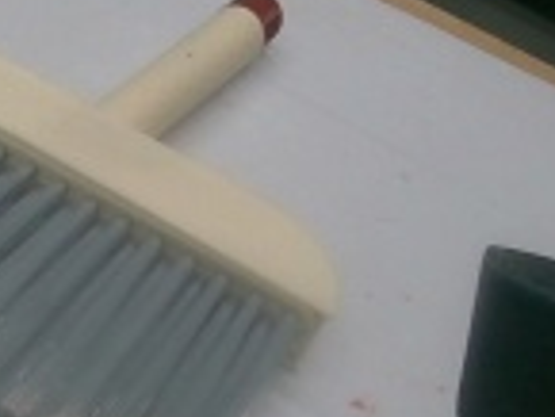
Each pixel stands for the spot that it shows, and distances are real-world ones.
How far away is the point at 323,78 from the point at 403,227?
0.313ft

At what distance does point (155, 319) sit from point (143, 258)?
1.8 centimetres

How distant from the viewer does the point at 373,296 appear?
0.855 feet

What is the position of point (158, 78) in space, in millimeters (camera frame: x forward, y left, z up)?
(271, 39, 42)

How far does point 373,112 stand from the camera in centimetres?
36.0

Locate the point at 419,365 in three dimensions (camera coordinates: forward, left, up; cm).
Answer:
(24.4, -3.9, -4.5)

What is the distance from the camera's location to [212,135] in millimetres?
296

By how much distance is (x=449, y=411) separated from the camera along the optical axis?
0.233 m

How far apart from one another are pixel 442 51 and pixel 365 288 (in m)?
0.213

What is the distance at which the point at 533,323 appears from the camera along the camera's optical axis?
92 mm

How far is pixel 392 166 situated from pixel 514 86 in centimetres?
14.2

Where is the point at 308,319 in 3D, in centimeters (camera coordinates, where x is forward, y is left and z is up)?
(20.9, -0.7, -2.8)

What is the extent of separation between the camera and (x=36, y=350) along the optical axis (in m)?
0.173

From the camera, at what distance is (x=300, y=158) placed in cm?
30.8

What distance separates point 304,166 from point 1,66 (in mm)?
117

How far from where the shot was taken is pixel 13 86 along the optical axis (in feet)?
0.743

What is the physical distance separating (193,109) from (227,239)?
0.087 meters

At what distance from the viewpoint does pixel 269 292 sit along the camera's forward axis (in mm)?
209
